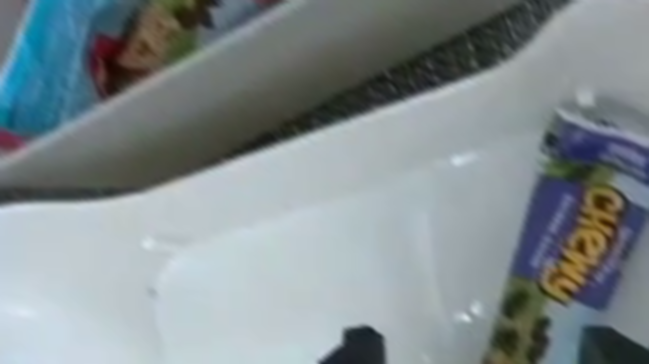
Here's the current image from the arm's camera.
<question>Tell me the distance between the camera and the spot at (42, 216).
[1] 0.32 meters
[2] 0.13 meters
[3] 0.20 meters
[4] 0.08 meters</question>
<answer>3</answer>
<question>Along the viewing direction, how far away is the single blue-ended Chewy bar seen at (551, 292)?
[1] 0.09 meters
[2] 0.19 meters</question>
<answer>2</answer>
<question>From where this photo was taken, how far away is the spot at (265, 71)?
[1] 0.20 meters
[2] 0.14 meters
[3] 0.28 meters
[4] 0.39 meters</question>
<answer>1</answer>
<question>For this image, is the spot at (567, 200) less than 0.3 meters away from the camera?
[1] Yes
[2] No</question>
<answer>1</answer>
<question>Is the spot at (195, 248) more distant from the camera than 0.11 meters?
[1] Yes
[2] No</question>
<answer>1</answer>
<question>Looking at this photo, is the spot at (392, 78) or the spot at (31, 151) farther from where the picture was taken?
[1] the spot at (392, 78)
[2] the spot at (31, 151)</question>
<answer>1</answer>
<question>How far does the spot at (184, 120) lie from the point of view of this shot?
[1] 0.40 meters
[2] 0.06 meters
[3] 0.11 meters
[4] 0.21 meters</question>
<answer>4</answer>
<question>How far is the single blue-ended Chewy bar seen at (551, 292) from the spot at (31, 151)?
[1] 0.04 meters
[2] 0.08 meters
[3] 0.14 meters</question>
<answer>3</answer>
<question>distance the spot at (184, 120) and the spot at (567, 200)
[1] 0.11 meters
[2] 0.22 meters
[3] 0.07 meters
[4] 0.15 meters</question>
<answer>1</answer>
